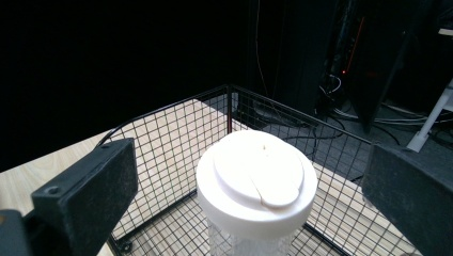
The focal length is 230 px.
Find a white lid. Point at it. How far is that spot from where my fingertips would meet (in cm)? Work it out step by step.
Where the fingertips would meet: pixel (244, 141), depth ≈ 11.2 cm
White lid: pixel (256, 180), depth ≈ 14.2 cm
Ahead = object depth - fingertip depth = 14.2 - 11.2 = 3.0 cm
Right of the fingertips ≈ 1.0 cm
Down from the fingertips ≈ 2.6 cm
Distance = √(ahead² + right² + down²) = √(3.0² + 1.0² + 2.6²) = 4.1 cm
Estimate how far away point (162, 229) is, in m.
0.310
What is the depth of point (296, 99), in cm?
168.2
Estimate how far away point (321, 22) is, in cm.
132.5
